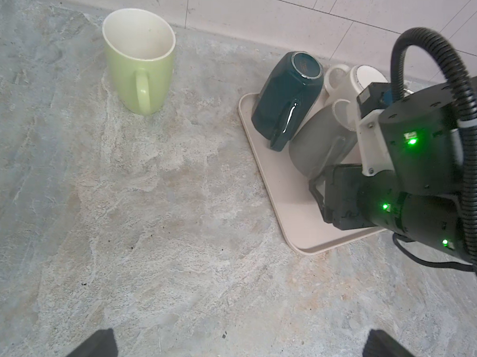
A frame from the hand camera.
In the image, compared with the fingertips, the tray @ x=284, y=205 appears higher.
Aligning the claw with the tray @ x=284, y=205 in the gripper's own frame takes 2.5 in right and 4.5 in down.
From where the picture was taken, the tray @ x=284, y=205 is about 15.6 in away.
